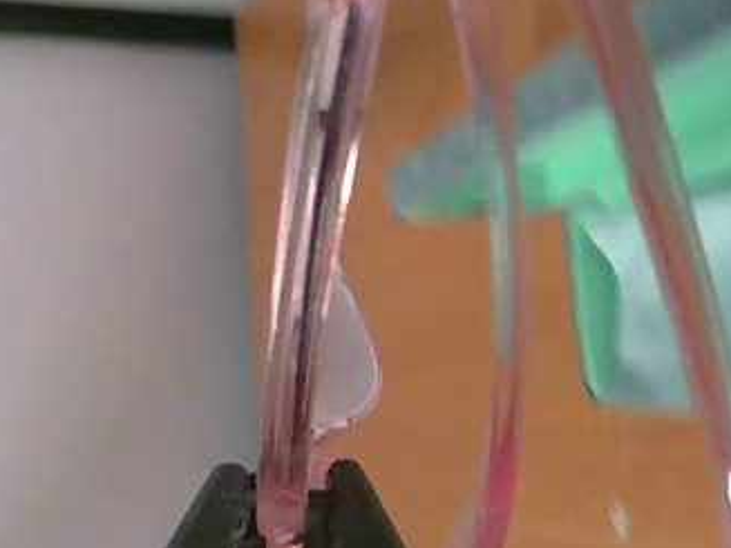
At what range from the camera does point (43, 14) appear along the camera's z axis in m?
0.746

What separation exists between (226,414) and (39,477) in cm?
16.2

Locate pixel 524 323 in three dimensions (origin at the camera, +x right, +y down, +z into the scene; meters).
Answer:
(0.059, 0.018, 0.343)

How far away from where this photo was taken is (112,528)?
712mm

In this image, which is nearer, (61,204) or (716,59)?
(716,59)

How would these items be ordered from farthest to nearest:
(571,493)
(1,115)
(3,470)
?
(1,115) → (3,470) → (571,493)

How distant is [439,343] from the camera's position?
1.404 ft

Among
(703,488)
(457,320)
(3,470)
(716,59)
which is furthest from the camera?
(3,470)

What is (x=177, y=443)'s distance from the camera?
742mm

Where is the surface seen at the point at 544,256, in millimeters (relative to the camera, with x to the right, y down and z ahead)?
(68, -7, 346)

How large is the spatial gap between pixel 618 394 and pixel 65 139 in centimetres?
59.4

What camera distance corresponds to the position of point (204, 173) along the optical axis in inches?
31.10

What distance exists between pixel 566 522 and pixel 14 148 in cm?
57.8

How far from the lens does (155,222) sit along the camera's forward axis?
2.513 feet

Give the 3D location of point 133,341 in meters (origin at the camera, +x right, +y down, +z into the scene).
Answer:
(-0.199, 0.057, 0.741)

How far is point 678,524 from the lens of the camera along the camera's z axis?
28.7cm

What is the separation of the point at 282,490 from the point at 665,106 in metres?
0.136

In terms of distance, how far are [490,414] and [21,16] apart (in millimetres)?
587

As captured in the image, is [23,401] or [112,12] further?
[112,12]

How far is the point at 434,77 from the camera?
427 mm

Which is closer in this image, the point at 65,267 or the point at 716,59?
the point at 716,59

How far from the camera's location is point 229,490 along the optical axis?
0.083 m

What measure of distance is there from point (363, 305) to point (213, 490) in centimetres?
42.8
